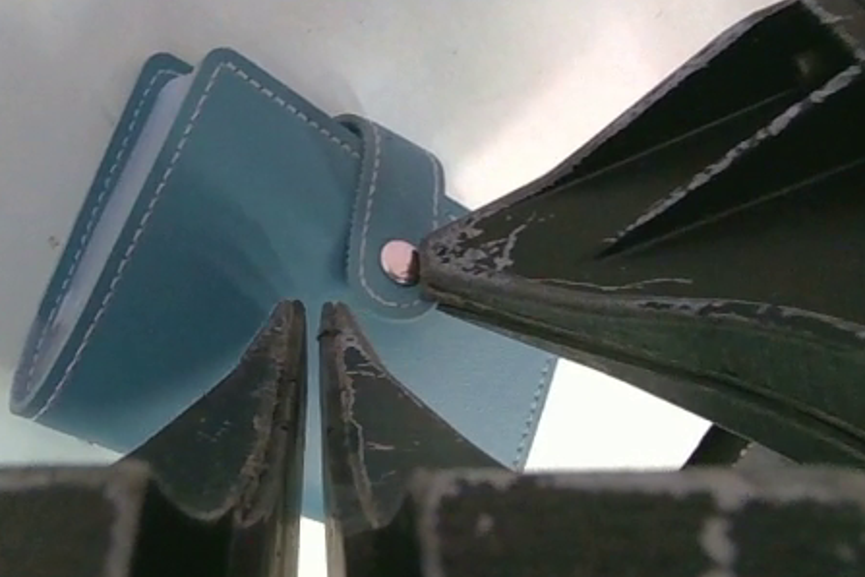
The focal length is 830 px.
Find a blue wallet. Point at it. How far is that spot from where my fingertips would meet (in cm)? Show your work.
Where the fingertips would meet: pixel (311, 321), depth: about 14.9 cm
Blue wallet: pixel (256, 194), depth: about 15.2 cm
Forward = object depth - fingertip depth = 15.2 - 14.9 = 0.3 cm
Right of the fingertips: about -1.0 cm
Down from the fingertips: about -2.3 cm
Distance = sqrt(forward^2 + right^2 + down^2) = sqrt(0.3^2 + (-1.0)^2 + (-2.3)^2) = 2.5 cm
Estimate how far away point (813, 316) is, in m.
0.099
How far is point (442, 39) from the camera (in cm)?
21.1
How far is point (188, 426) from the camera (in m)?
0.089
